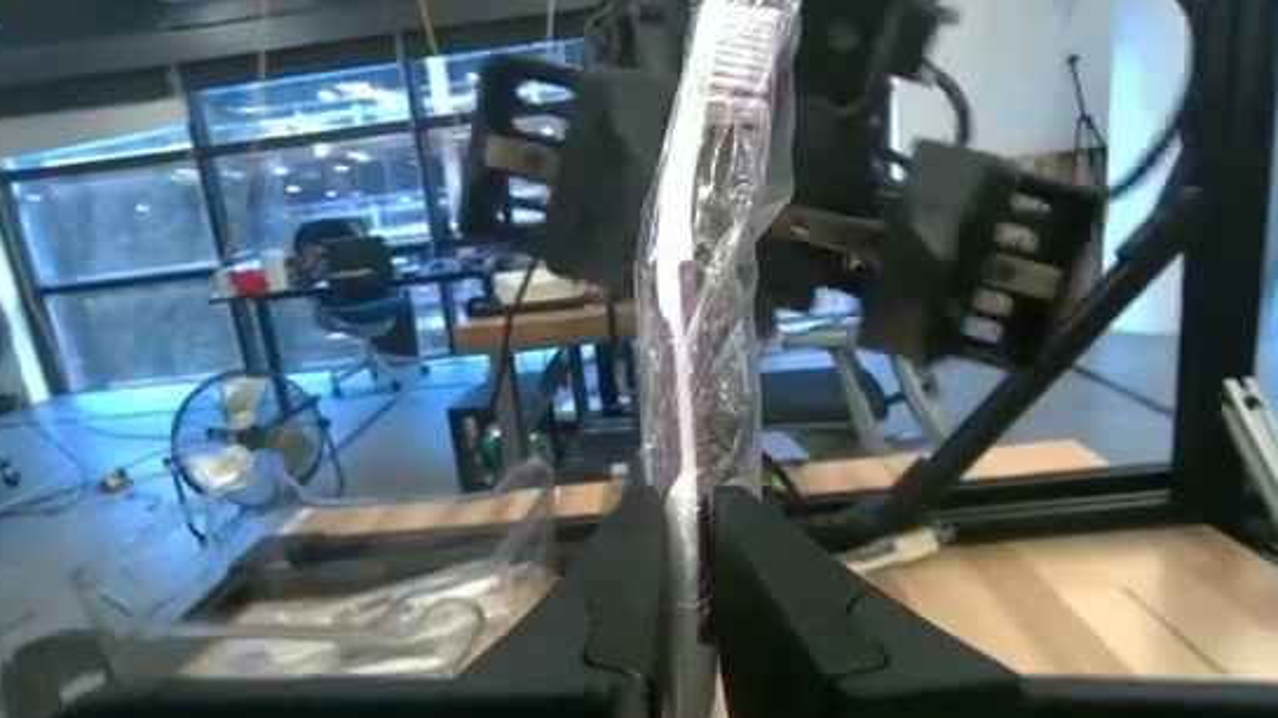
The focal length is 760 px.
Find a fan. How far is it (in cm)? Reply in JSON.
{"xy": [249, 439], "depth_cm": 308.8}
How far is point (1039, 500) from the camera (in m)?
0.559
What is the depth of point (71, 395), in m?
4.710
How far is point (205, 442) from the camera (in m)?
3.067
